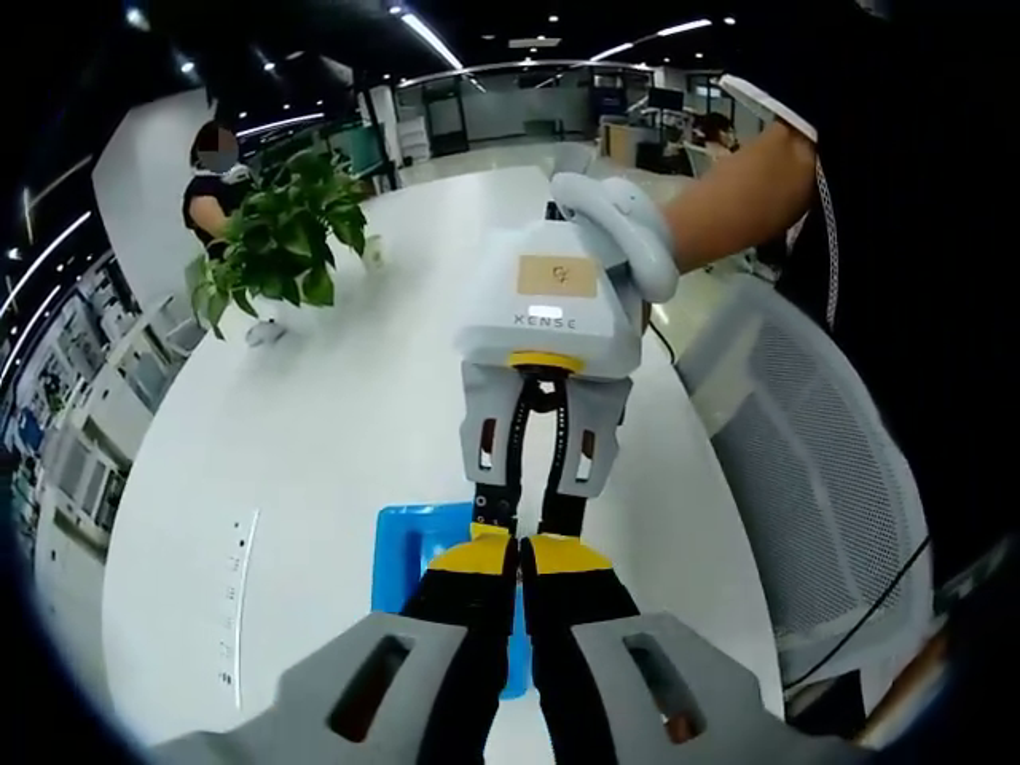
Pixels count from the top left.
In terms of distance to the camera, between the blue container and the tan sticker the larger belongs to the blue container.
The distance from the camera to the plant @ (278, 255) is 16 inches.
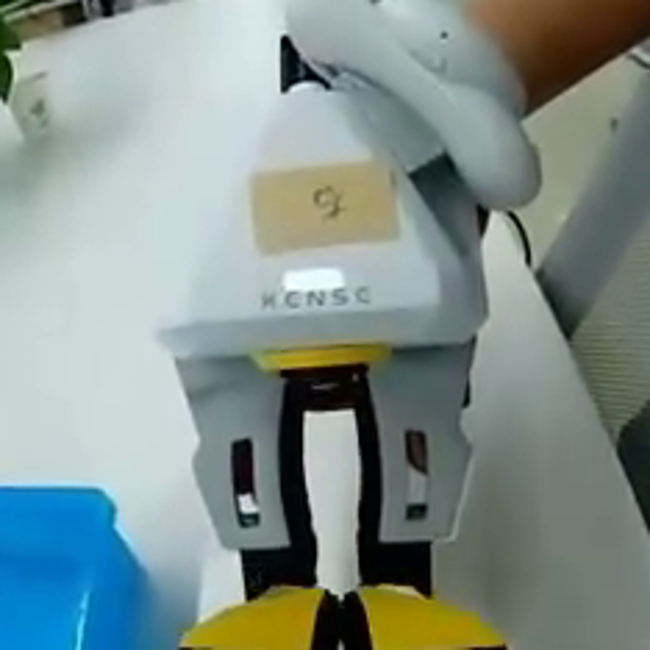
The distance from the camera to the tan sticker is 4 inches.
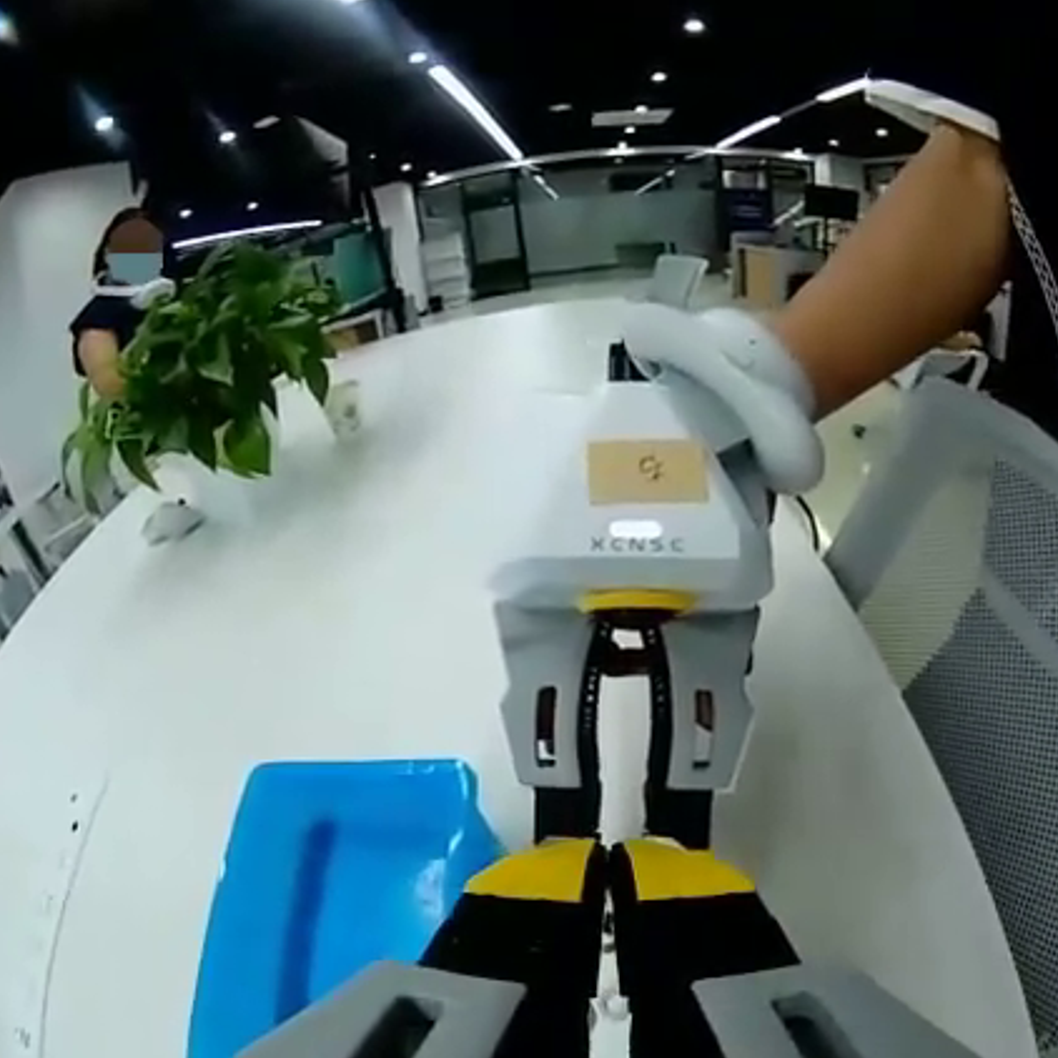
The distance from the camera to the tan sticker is 4 inches.
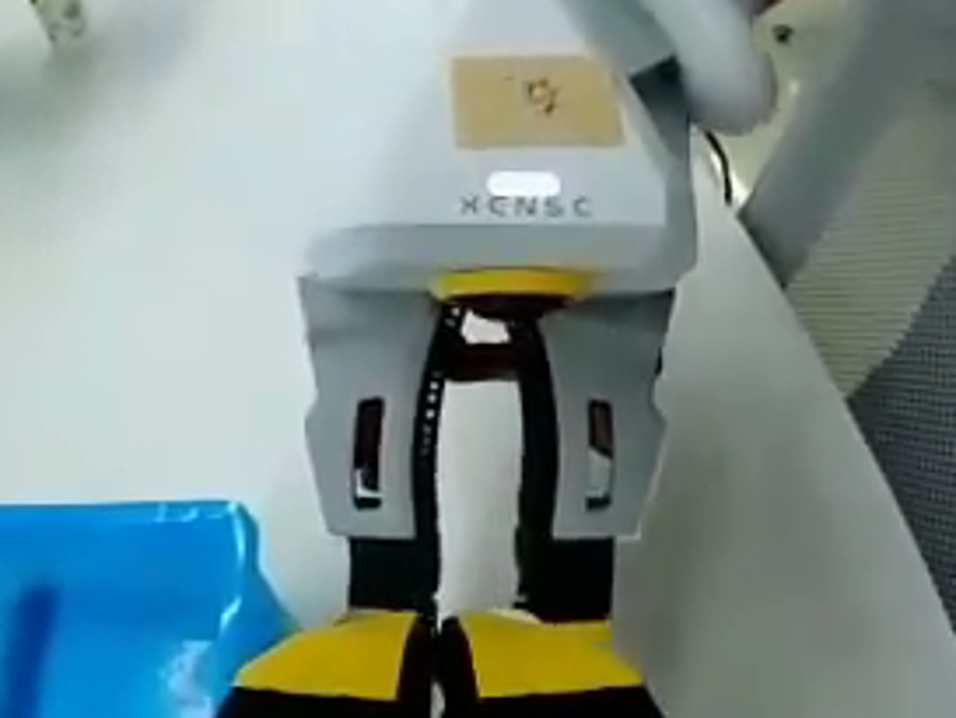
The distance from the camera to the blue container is 9 inches.
